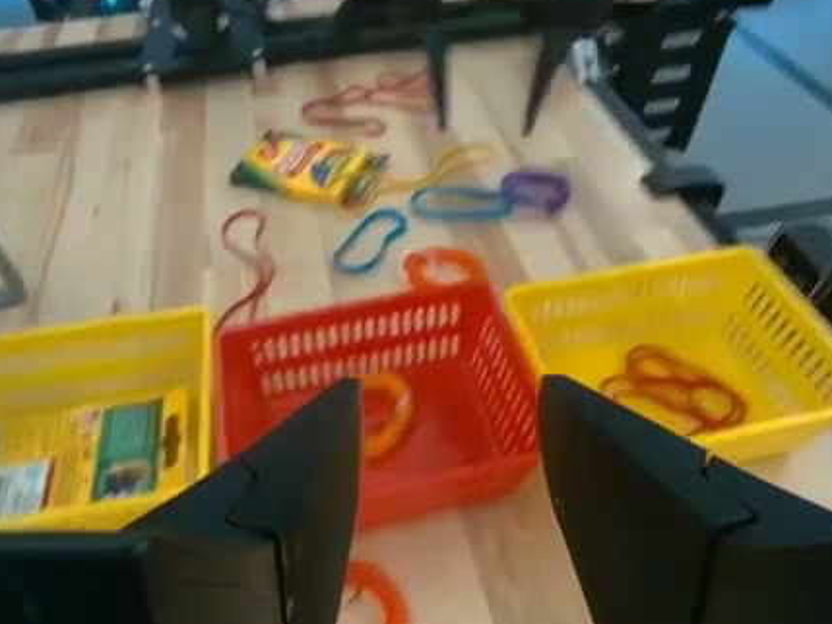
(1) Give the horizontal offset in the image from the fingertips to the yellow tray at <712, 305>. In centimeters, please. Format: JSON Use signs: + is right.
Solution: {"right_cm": 17.8}
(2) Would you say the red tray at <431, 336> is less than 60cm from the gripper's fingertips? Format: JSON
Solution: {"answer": true}
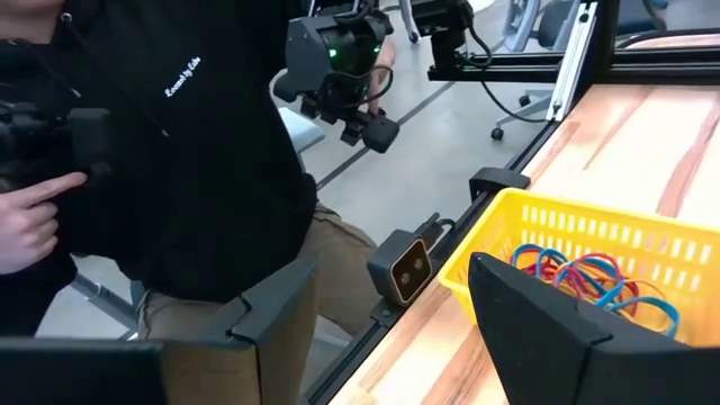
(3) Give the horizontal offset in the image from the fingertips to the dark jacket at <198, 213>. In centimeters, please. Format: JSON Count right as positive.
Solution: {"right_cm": -20.9}
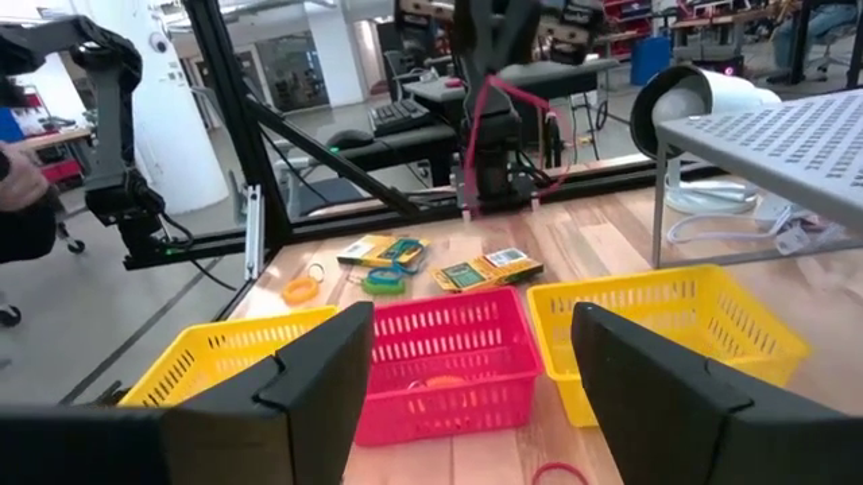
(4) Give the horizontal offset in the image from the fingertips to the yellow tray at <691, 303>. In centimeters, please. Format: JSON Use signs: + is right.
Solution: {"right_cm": 19.9}
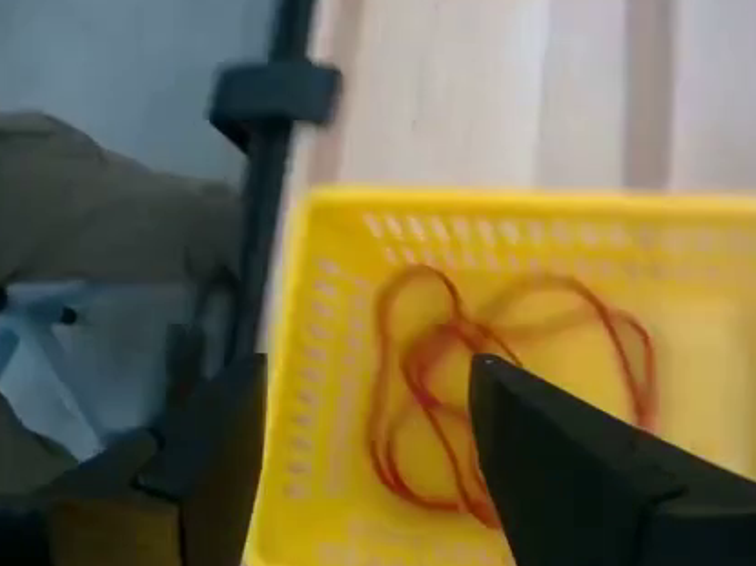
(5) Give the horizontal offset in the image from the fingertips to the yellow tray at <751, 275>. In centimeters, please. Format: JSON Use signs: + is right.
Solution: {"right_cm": 11.5}
